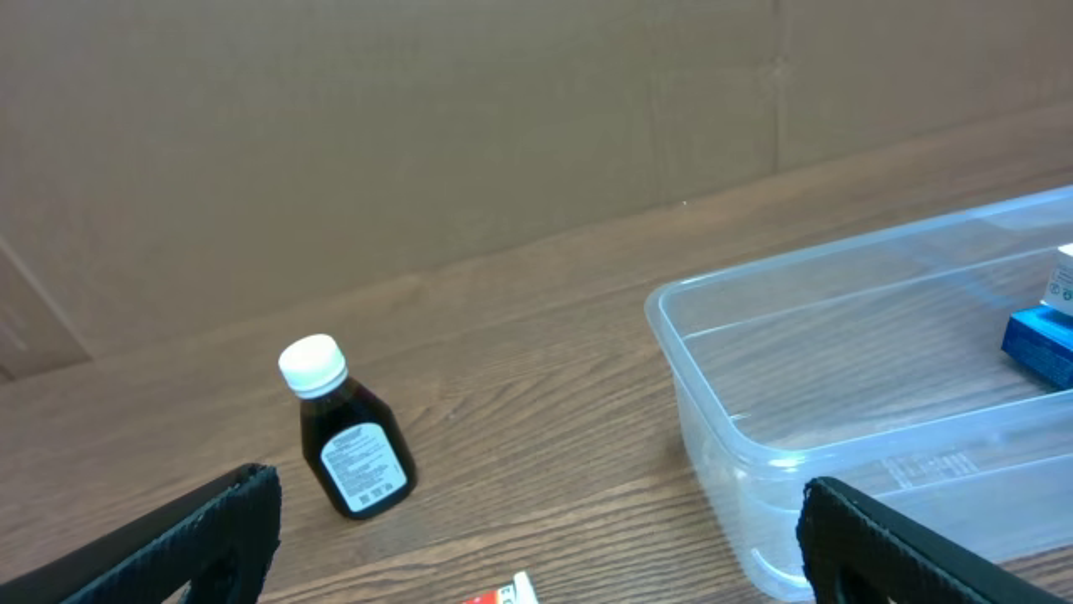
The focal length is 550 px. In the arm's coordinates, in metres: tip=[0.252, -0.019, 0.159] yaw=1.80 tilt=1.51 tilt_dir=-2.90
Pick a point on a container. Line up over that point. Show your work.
Container: pixel (847, 378)
Going straight down, the gripper lands: below the image
Error right in the image ~ 0.161 m
Error up in the image ~ 0.201 m
Image right, in the arm's axes = (cos(yaw), sin(yaw)) = (cos(1.80), sin(1.80)) = (-0.227, 0.974)
Image up, in the arm's axes = (-sin(yaw), cos(yaw)) = (-0.974, -0.227)
Move = error right * image right + error up * image up = 0.161 * (-0.227, 0.974) + 0.201 * (-0.974, -0.227) = (-0.232, 0.111) m
New position = tip + move = (0.252, -0.019) + (-0.232, 0.111) = (0.020, 0.092) m
Length of the move = sqrt((-0.232)**2 + 0.111**2) = 0.257 m
Lined up before the move (within 0.02 m)? 0.257 >= 0.02, so no
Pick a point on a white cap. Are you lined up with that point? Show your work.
White cap: pixel (311, 359)
Going straight down, the gripper lands: below the image
Error right in the image ~ -0.130 m
Error up in the image ~ 0.160 m
Image right, in the arm's axes = (cos(yaw), sin(yaw)) = (cos(1.80), sin(1.80)) = (-0.227, 0.974)
Image up, in the arm's axes = (-sin(yaw), cos(yaw)) = (-0.974, -0.227)
Move = error right * image right + error up * image up = -0.130 * (-0.227, 0.974) + 0.160 * (-0.974, -0.227) = (-0.126, -0.163) m
New position = tip + move = (0.252, -0.019) + (-0.126, -0.163) = (0.126, -0.182) m
Length of the move = sqrt((-0.126)**2 + (-0.163)**2) = 0.206 m
Lined up (within 0.02 m)? 0.206 >= 0.02, so no
